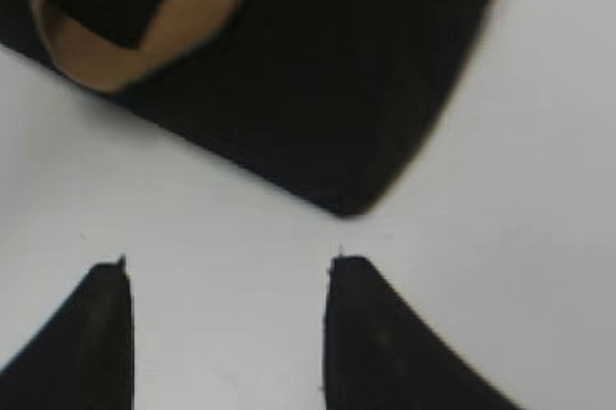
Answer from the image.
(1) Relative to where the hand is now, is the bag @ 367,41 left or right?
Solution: right
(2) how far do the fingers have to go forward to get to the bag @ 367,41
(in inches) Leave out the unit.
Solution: 7.7
